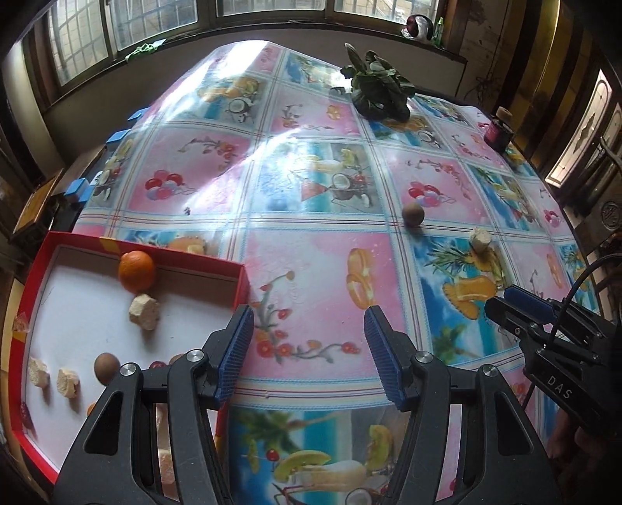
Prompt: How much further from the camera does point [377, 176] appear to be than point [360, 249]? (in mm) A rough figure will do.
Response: about 52 mm

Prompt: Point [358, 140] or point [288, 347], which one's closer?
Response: point [288, 347]

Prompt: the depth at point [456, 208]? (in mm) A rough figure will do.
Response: about 239 mm

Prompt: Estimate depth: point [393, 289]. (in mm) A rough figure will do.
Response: about 185 mm

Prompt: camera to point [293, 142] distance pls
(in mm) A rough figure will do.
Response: about 284 mm

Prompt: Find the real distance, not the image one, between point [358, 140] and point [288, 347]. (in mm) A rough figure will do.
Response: about 271 mm

